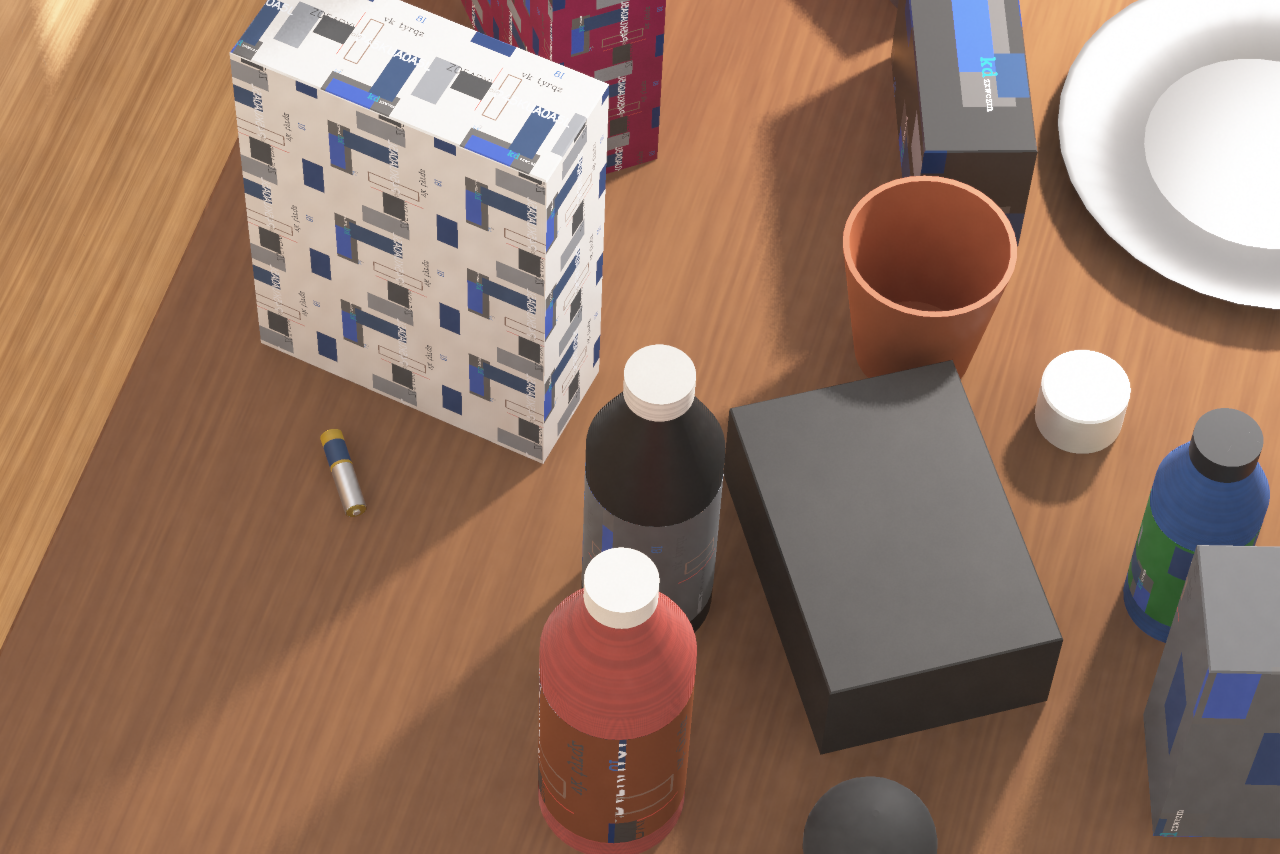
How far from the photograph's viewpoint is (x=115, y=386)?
7.135ft

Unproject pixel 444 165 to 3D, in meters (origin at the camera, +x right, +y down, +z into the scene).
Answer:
(-0.083, -0.111, 1.472)

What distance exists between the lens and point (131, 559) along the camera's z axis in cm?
159.5

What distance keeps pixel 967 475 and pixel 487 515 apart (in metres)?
0.225

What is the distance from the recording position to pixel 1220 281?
66.22 inches

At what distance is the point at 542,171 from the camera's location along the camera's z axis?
1.449m

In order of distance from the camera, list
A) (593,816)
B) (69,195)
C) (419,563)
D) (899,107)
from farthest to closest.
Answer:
1. (69,195)
2. (899,107)
3. (419,563)
4. (593,816)

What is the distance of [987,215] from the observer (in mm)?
1620

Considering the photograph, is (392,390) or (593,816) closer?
(593,816)

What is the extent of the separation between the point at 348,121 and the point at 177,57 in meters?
0.668

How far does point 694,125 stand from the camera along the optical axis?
1743mm

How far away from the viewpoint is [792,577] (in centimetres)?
153.4

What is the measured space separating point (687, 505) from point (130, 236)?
0.739 m

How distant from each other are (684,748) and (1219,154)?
466mm

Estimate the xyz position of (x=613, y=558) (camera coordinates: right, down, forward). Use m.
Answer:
(-0.011, 0.053, 1.388)

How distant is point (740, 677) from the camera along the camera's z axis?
1.571 m
